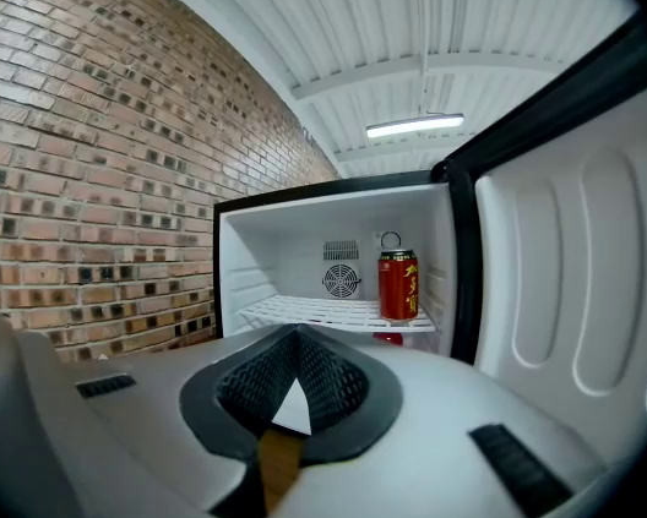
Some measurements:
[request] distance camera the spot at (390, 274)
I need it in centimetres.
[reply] About 28.6 centimetres.
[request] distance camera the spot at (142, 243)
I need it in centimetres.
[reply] About 44.7 centimetres.
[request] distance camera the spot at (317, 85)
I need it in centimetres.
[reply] About 132.8 centimetres.
